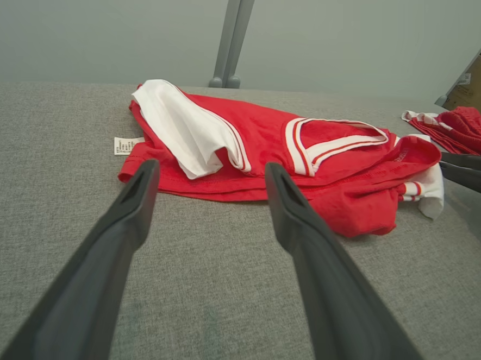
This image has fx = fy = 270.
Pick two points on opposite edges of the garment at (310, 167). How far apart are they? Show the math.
Actual span ≈ 26.3 cm
Opposite edges: (142, 127), (423, 195)
Span in pixels = √((423 − 142)² + (195 − 127)²) = 289 px
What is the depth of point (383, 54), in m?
0.793
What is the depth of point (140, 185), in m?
0.093
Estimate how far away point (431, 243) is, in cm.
22.1
